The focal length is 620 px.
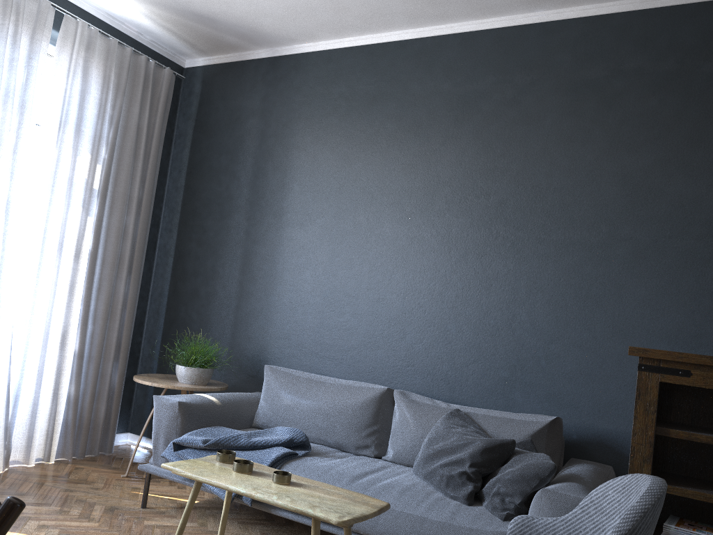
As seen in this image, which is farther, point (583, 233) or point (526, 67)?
point (526, 67)

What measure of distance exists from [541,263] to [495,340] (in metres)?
0.49

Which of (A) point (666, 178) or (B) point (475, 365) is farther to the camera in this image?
(B) point (475, 365)

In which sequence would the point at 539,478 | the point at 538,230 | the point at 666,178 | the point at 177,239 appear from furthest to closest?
the point at 177,239, the point at 538,230, the point at 666,178, the point at 539,478

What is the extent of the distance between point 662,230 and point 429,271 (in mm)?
1249

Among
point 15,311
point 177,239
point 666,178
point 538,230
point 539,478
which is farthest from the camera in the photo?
point 177,239

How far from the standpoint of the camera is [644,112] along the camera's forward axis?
318 centimetres

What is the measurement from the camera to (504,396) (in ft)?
11.0

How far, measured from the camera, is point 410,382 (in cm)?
362

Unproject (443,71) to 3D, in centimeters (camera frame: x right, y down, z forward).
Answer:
(53, -126, 378)

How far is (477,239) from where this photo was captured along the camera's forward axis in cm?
353

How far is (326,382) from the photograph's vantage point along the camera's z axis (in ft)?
11.7

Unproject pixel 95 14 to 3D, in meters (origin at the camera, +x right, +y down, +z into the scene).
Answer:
(-1.76, -1.77, 4.16)

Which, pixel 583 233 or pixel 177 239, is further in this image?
pixel 177 239

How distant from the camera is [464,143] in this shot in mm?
3650

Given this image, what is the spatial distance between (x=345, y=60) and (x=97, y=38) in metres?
1.60

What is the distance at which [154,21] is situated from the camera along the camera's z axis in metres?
4.26

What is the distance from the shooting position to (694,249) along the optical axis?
299 centimetres

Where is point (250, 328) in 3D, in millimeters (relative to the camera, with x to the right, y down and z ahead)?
(-730, 351, 4243)

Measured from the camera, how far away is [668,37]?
10.4 feet

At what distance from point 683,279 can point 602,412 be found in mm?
759

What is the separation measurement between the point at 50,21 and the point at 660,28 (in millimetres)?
3464

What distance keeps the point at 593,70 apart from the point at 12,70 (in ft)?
10.6
